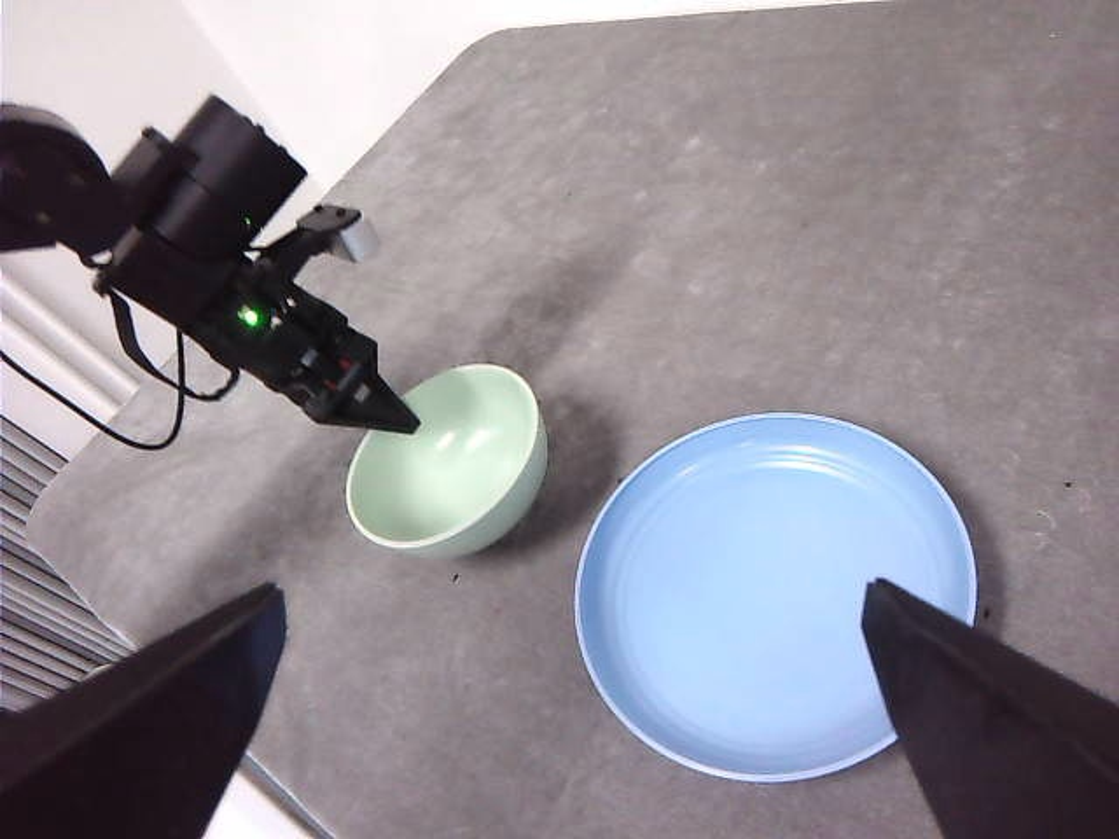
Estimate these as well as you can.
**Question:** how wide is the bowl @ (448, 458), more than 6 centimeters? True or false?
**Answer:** true

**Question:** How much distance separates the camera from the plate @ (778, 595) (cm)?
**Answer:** 40.9 centimeters

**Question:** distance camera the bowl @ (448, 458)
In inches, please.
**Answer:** 21.0 inches

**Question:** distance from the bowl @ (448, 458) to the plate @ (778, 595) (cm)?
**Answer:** 23.7 centimeters

